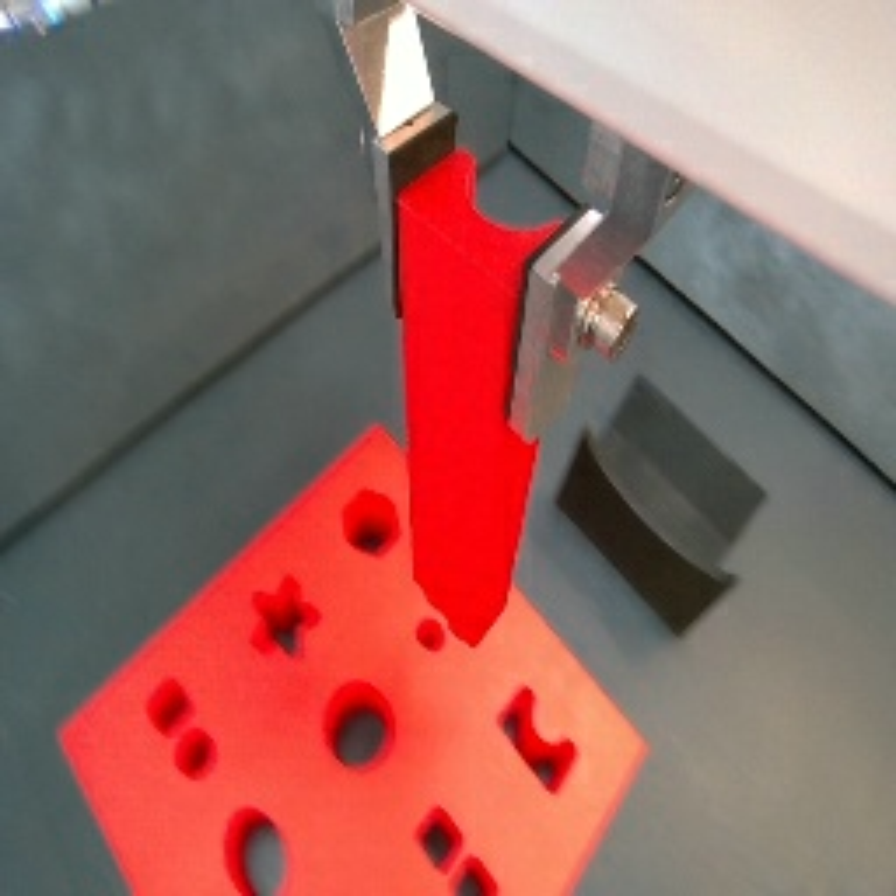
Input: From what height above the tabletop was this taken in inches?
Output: 14.4
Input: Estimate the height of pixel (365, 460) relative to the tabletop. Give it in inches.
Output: 1.9
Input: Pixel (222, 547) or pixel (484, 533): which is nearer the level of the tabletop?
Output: pixel (222, 547)
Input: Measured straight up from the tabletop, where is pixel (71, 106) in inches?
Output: 5.1
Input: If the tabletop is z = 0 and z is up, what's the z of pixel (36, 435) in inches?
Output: 1.4
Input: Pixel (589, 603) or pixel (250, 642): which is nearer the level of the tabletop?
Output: pixel (589, 603)
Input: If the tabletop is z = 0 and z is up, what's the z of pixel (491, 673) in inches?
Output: 1.9
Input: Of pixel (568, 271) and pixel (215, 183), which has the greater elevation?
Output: pixel (568, 271)
